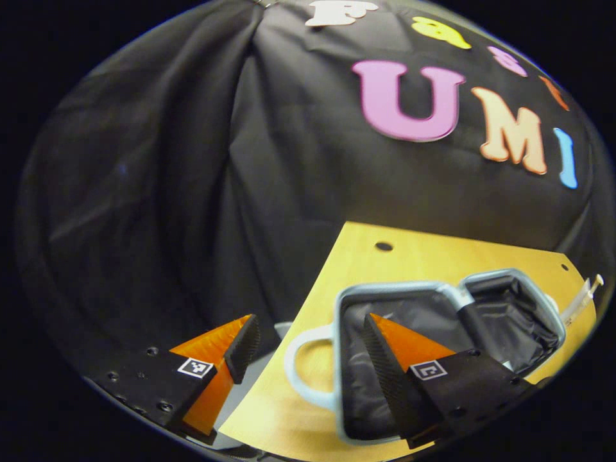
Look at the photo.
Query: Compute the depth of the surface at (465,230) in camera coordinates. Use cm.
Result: 55.4 centimeters
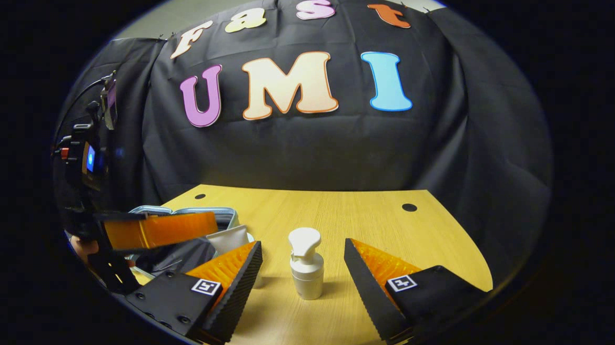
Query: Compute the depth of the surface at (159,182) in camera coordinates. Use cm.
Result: 82.2 centimeters
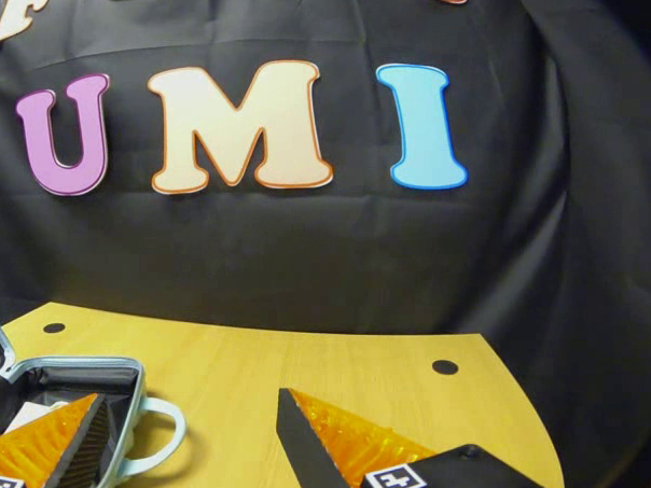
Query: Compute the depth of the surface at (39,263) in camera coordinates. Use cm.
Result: 66.3 centimeters
